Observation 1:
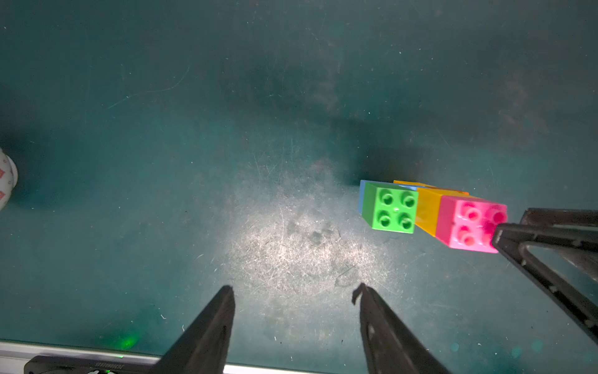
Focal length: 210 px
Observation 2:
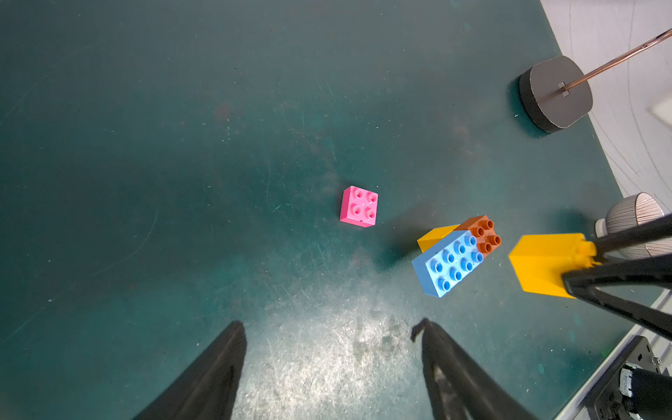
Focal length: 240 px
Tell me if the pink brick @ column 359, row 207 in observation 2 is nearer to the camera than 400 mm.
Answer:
yes
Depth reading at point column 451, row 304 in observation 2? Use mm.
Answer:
268 mm
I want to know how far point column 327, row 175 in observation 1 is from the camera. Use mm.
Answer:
248 mm
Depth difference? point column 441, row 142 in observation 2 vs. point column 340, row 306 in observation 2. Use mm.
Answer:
96 mm
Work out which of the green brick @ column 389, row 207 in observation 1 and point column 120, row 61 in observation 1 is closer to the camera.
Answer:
the green brick @ column 389, row 207 in observation 1
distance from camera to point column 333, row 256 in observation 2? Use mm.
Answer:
228 mm
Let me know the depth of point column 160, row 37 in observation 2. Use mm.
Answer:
212 mm
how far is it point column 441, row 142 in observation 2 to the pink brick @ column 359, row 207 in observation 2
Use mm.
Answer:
170 mm
